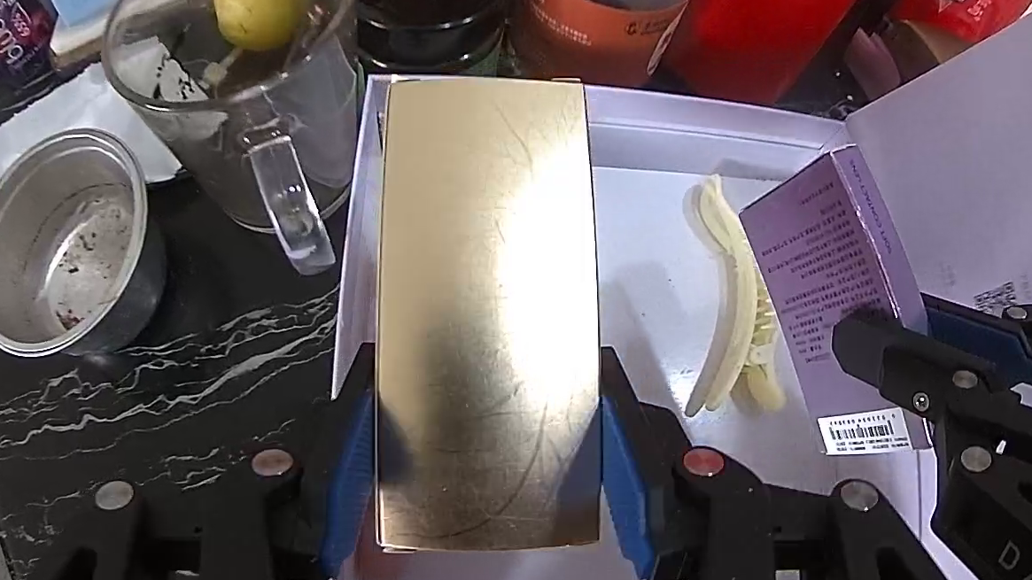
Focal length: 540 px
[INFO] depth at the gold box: 4 inches
